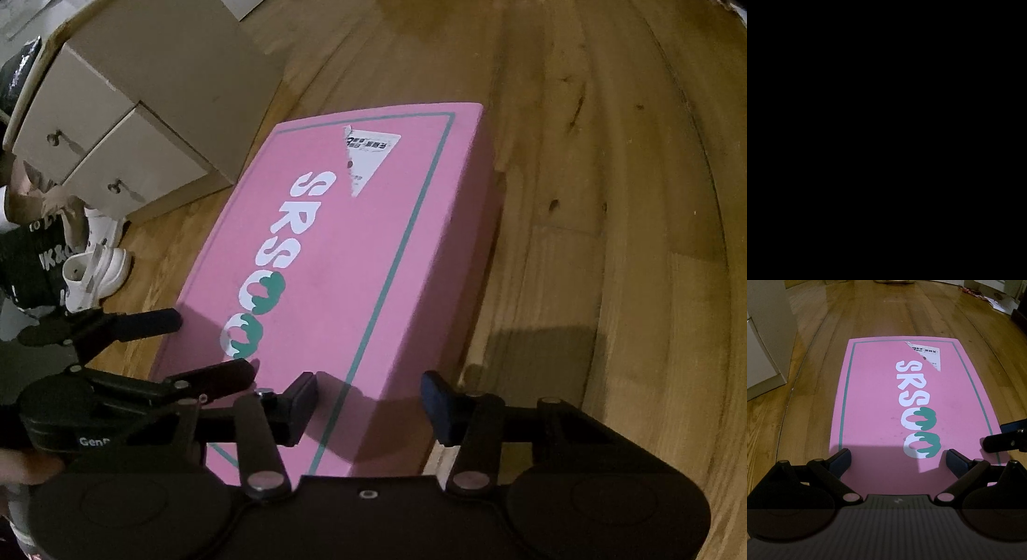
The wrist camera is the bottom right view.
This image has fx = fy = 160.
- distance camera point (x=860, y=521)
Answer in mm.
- 50 millimeters
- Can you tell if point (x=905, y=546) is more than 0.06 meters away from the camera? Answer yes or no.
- No
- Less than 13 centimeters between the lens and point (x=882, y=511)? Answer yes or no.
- Yes
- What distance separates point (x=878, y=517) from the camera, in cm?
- 5.2 centimeters
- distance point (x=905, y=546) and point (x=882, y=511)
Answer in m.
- 0.019 meters
